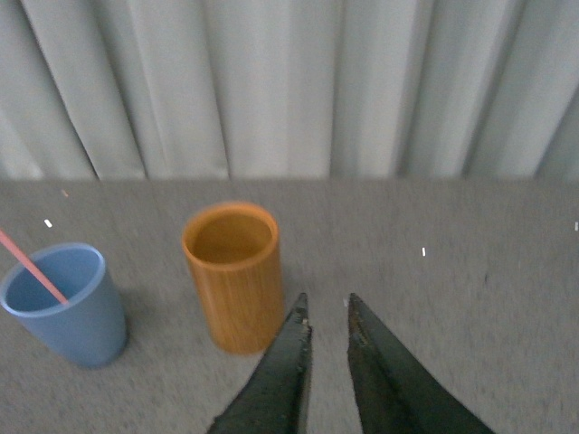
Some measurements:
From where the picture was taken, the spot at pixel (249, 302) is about thirty centimetres away.
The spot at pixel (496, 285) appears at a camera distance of forty-three centimetres.
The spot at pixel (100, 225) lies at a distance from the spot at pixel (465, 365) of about fifty centimetres.
